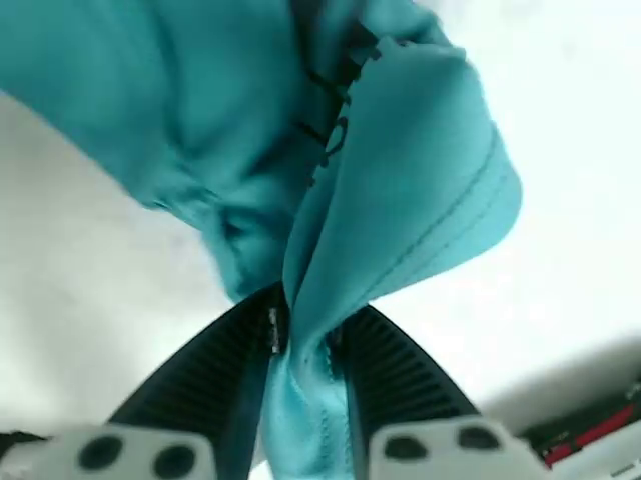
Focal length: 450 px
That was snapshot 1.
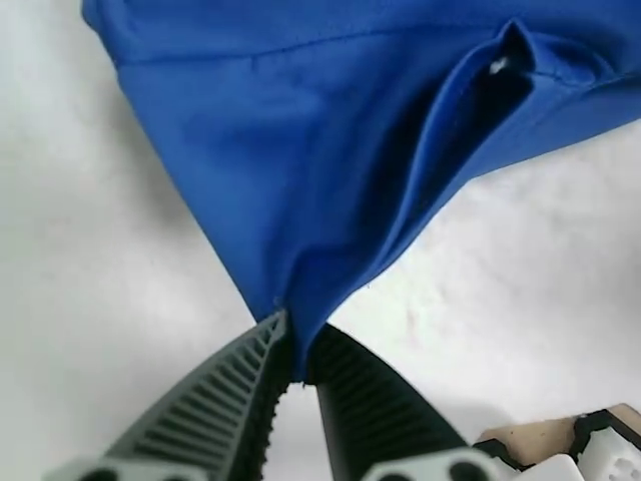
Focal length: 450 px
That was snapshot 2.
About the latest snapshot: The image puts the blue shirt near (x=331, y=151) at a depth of 16.0 cm.
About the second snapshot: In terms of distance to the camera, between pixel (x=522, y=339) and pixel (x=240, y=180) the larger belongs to pixel (x=522, y=339).
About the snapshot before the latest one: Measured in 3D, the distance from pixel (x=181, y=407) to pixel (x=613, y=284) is 21.0 cm.
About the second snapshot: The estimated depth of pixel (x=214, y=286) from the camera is 19.4 cm.
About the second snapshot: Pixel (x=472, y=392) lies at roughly 21.1 cm from the camera.
